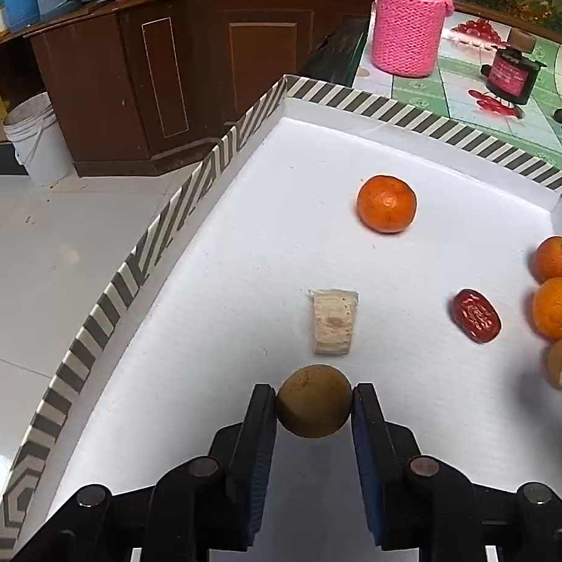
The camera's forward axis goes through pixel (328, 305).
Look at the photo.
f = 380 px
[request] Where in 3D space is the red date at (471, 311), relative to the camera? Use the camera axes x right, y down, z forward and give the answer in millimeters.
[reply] (76, 7, 169)
